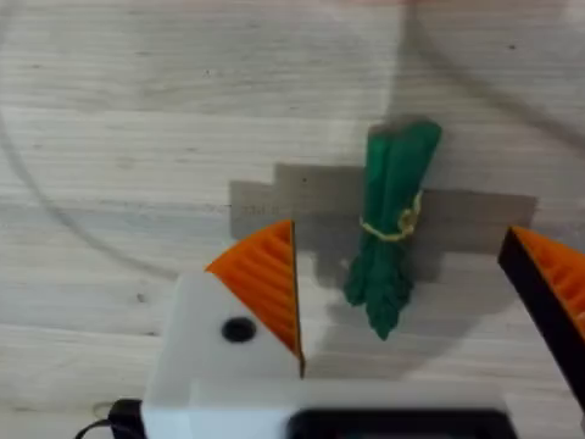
Q: How far away from the viewer does the surface at [451, 109] sit?
A: About 18.9 cm.
Q: distance camera the vegetable at [390, 222]
A: About 19.2 cm.
Q: Give the depth of the surface at [155, 239] relative to the camera.
A: About 23.7 cm.
Q: For this image, determine the depth of the surface at [569, 17].
A: About 16.9 cm.
Q: distance camera the surface at [479, 134]
A: About 19.3 cm.
Q: How far from the surface at [53, 240] is the vegetable at [390, 222]?
A: About 18.2 cm.
Q: i need the depth for the surface at [113, 361]
A: About 28.6 cm.
Q: Need depth of the surface at [53, 240] from the camera.
A: About 24.4 cm.
